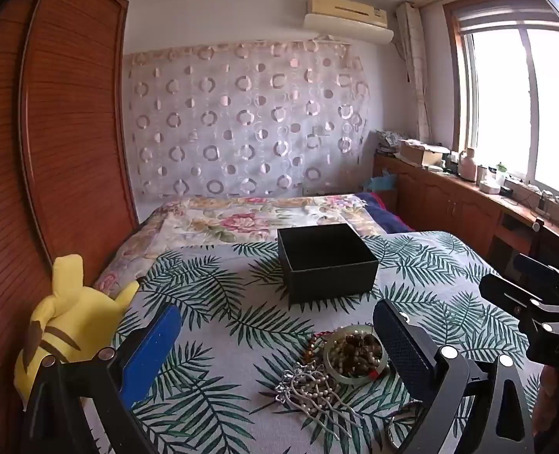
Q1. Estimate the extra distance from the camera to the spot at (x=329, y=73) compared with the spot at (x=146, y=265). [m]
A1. 1.08

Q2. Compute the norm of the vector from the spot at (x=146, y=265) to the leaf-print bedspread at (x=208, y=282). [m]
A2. 0.56

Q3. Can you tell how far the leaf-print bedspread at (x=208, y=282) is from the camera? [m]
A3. 0.37

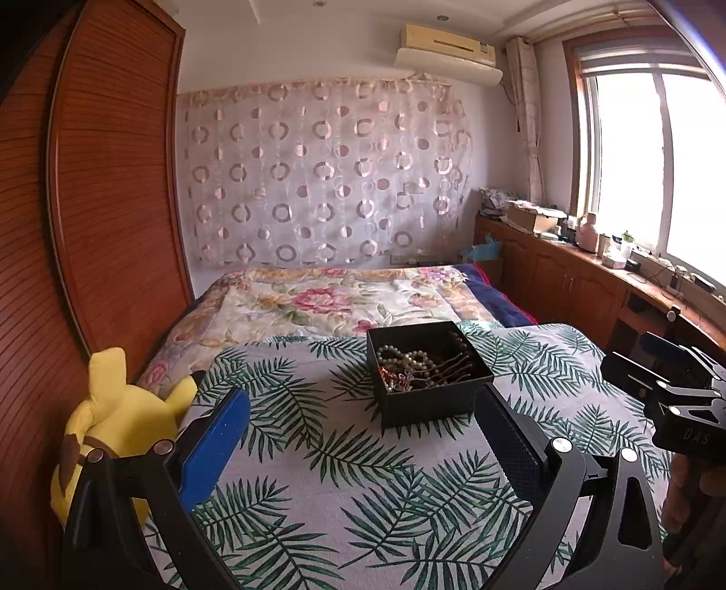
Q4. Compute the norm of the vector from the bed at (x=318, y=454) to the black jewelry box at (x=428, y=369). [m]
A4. 0.18

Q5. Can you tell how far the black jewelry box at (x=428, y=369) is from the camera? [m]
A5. 0.36

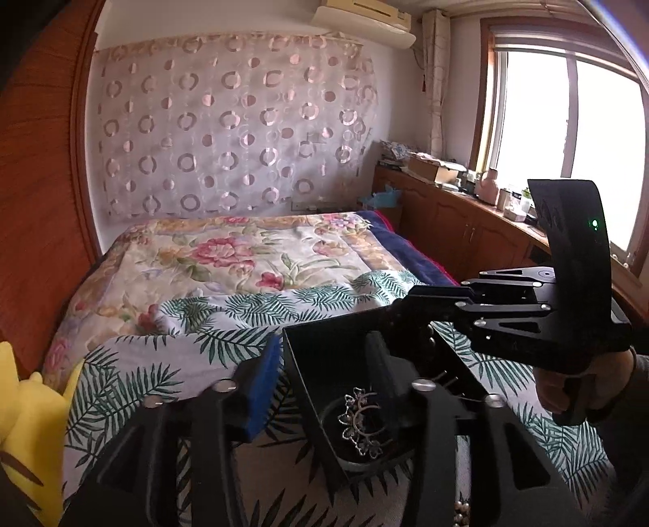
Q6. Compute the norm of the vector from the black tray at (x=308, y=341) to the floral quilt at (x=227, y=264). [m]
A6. 0.77

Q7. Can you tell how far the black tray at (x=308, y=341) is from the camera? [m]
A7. 0.21

